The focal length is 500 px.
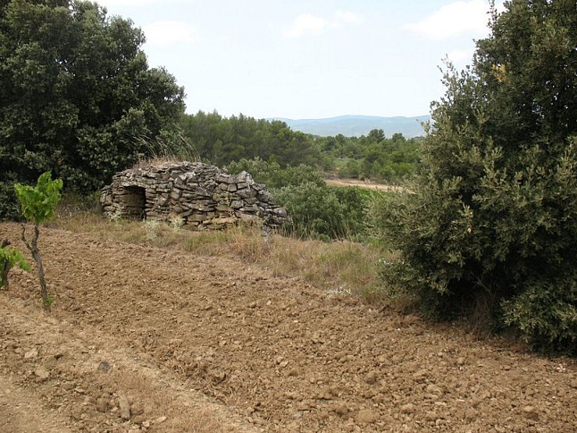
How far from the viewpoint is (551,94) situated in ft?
14.1

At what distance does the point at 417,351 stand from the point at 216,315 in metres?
1.99

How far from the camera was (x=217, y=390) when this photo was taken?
3.78 m

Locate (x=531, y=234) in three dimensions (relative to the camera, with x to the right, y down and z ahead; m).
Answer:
(1.94, 0.15, 3.97)

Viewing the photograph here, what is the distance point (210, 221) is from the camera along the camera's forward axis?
9.11 m

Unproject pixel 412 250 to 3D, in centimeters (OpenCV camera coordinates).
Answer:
(113, 31, 454)

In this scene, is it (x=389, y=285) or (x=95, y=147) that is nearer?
(x=389, y=285)

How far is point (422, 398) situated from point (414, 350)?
2.23ft

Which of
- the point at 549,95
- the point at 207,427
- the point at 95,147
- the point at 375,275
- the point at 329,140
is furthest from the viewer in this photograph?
the point at 329,140

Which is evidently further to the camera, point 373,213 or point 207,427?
point 373,213

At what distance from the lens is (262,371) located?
3.98m

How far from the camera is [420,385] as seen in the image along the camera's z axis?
368cm

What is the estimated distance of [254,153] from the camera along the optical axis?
28.6m

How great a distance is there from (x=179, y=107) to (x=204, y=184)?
144 inches

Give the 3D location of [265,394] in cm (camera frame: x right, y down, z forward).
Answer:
(-17, 132, 368)

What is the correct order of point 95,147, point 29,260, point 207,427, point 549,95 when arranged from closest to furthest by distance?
point 207,427
point 549,95
point 29,260
point 95,147

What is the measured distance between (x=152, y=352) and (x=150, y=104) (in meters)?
8.13

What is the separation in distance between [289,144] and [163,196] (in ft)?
73.3

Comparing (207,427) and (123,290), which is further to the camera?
(123,290)

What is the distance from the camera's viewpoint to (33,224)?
936cm

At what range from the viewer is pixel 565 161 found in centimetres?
382

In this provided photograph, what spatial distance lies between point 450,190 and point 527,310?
1.14 metres

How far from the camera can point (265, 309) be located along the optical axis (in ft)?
16.7
